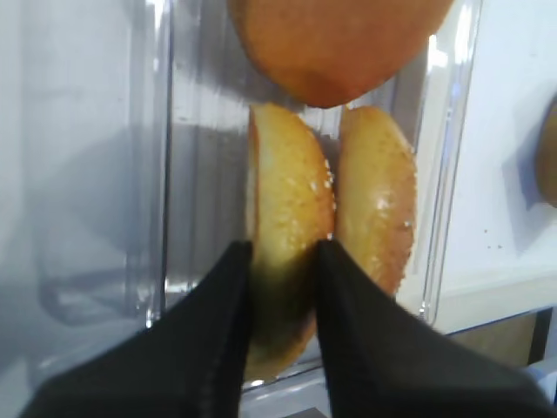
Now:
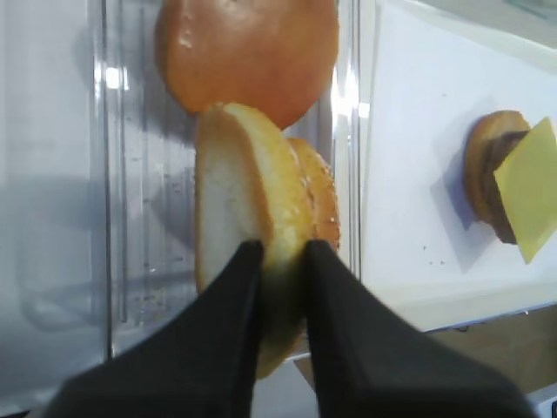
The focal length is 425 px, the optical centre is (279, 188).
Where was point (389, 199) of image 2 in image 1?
[458, 176]
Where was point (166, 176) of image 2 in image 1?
[220, 143]
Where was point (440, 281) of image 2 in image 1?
[494, 267]
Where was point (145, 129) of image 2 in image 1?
[199, 80]
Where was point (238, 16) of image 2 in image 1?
out of view
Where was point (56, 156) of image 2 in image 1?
[86, 110]
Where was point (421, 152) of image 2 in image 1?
[500, 123]
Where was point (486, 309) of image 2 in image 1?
[535, 298]
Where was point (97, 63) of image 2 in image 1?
out of view
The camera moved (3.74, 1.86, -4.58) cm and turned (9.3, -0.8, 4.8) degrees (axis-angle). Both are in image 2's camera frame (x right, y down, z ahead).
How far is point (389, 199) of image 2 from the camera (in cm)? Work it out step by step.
Same point in image 1: (458, 176)
Lens distortion: small
Without the rotation = (458, 176) rotated by (-9.3, 0.8, -4.8) degrees = (467, 230)
Shift in x = 467 - 389 = 78 px
Pixels from centre = 467 - 279 = 188 px
Depth = (focal length × move right - pixels from centre × move ahead) / shift = (425 × 3.74 - 188 × (-4.58)) / 78 = (1589.5 - (-861.04)) / 78 = 2450.54 / 78 = 31.4 cm
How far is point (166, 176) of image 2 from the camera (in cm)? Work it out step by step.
Same point in image 1: (220, 143)
Lens distortion: small
Without the rotation = (220, 143) rotated by (-9.3, 0.8, -4.8) degrees = (226, 217)
Shift in x = 226 - 166 = 60 px
Pixels from centre = 226 - 279 = -53 px
Depth = (focal length × move right - pixels from centre × move ahead) / shift = (425 × 3.74 - (-53) × (-4.58)) / 60 = (1589.5 - 242.74) / 60 = 1346.76 / 60 = 22.4 cm
